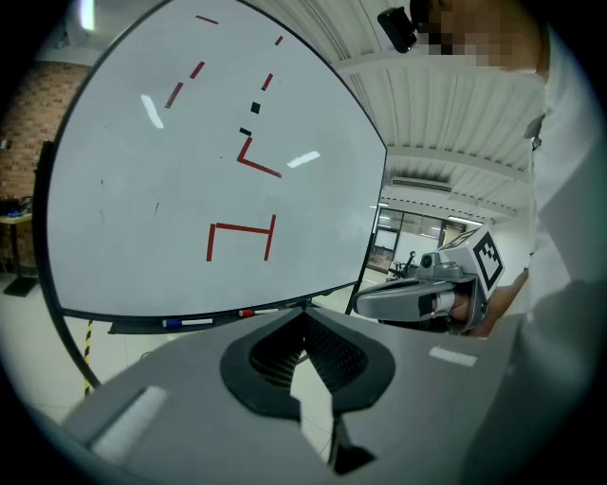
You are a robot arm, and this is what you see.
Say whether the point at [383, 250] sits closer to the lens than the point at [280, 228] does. no
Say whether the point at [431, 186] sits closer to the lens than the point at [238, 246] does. no
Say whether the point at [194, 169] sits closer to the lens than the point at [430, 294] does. no
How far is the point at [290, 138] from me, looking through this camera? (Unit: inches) 13.0
